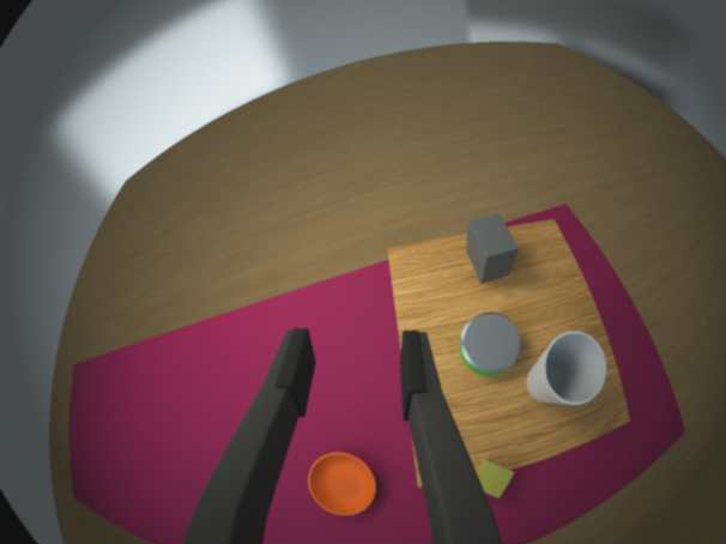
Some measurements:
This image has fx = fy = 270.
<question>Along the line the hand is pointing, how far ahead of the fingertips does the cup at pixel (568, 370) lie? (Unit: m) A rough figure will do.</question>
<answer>0.10 m</answer>
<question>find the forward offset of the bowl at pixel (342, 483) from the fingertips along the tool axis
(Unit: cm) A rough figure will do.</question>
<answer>2 cm</answer>
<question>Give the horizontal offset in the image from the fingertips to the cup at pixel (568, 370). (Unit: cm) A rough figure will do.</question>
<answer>26 cm to the right</answer>
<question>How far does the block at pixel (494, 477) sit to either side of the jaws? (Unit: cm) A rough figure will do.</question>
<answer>14 cm to the right</answer>
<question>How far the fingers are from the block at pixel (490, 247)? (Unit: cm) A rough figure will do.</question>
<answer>30 cm</answer>
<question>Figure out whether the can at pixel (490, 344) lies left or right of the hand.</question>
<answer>right</answer>
